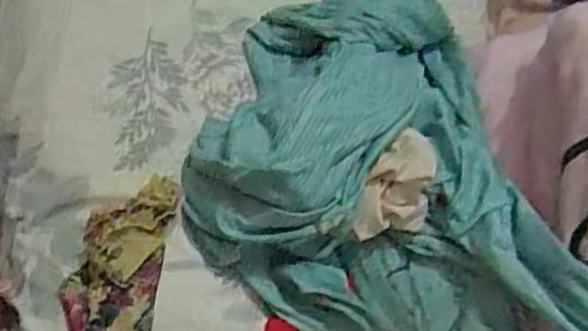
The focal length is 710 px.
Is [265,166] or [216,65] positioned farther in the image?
[216,65]

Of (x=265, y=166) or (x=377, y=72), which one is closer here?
(x=265, y=166)

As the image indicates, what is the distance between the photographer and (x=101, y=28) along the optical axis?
821 millimetres

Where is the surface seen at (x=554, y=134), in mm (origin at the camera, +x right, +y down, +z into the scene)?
(225, -29, 669)

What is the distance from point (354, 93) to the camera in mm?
713

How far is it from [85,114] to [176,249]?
0.19 metres

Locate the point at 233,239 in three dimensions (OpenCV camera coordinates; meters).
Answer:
(-0.063, 0.076, 0.735)

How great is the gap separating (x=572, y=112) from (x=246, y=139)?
11.26 inches

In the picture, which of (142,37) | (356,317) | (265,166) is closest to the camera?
(265,166)

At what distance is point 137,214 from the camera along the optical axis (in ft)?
2.38

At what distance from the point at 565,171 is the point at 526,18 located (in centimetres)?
27.3

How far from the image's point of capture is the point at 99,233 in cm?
71.0

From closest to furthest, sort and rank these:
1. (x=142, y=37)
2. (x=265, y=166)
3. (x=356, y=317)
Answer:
(x=265, y=166), (x=356, y=317), (x=142, y=37)

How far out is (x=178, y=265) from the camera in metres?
0.74

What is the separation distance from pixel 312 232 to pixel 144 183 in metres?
0.19

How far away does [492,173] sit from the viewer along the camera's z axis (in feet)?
2.33

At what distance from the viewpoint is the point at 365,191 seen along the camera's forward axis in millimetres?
695

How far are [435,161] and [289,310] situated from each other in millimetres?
206

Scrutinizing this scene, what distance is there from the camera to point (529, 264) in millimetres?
682

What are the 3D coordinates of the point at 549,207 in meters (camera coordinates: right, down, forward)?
(0.223, 0.036, 0.679)

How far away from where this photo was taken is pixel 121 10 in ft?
2.71

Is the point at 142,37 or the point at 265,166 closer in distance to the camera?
the point at 265,166
